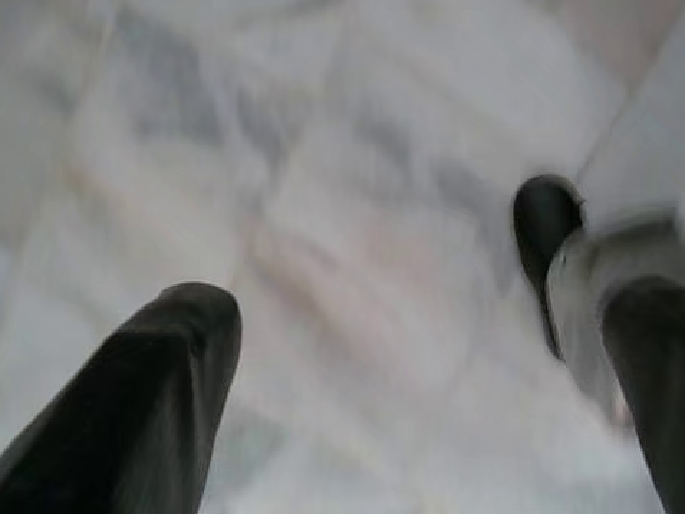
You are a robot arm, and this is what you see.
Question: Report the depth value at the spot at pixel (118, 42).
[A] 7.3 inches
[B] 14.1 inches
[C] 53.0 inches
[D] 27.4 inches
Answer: D

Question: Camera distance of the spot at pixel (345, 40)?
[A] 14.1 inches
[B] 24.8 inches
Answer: B

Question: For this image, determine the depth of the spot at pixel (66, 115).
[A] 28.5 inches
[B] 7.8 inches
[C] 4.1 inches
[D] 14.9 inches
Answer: A

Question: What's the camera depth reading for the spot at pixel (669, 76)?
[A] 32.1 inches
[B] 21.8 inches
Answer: B

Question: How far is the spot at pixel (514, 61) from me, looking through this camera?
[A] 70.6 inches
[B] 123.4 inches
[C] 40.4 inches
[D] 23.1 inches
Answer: D

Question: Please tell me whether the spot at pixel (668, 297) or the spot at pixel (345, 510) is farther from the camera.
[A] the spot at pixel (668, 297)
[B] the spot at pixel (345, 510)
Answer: B

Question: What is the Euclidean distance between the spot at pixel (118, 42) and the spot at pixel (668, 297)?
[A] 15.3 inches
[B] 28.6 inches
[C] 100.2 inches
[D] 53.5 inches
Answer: B

